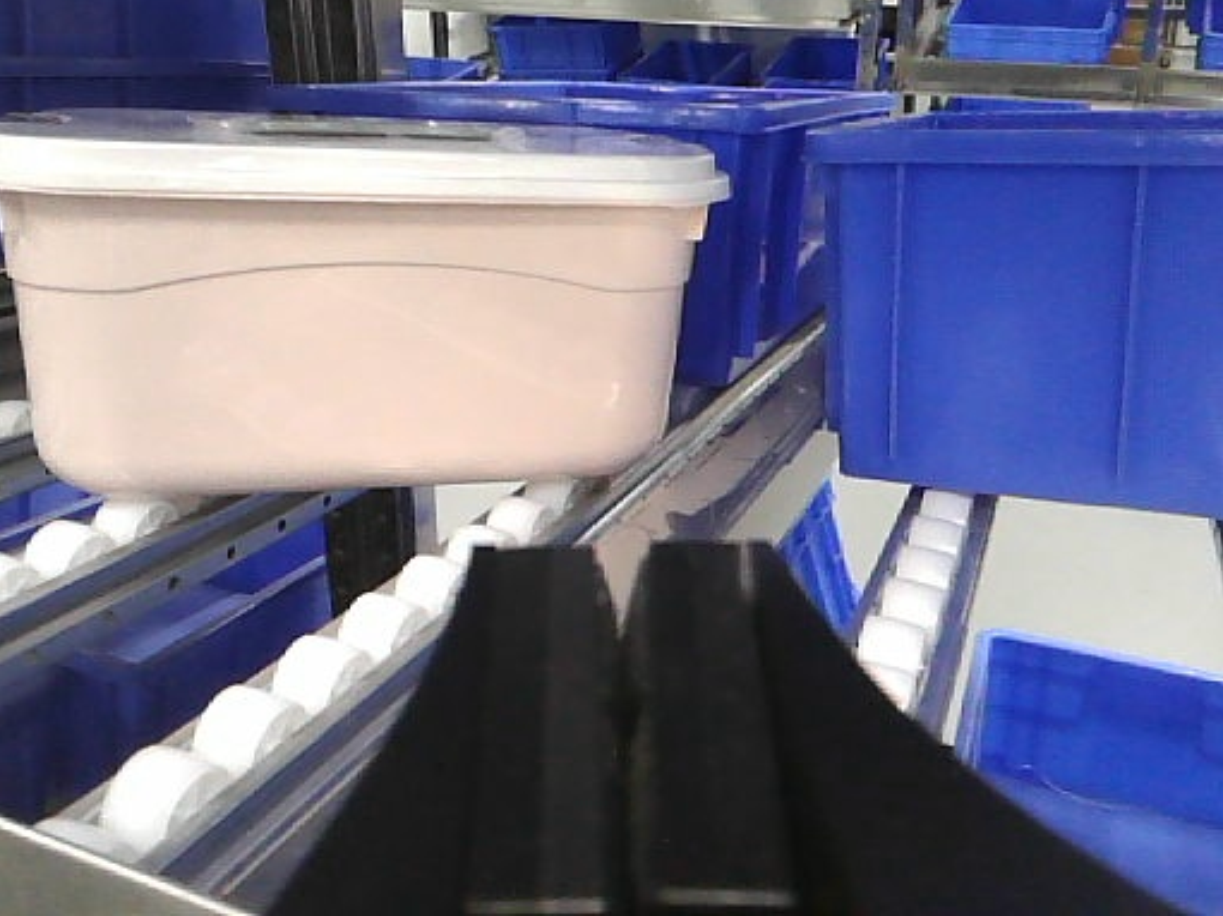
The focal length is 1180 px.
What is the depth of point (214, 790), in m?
0.331
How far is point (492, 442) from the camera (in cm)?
51.4
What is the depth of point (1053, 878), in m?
0.068
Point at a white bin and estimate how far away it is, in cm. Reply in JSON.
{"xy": [334, 329], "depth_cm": 48.5}
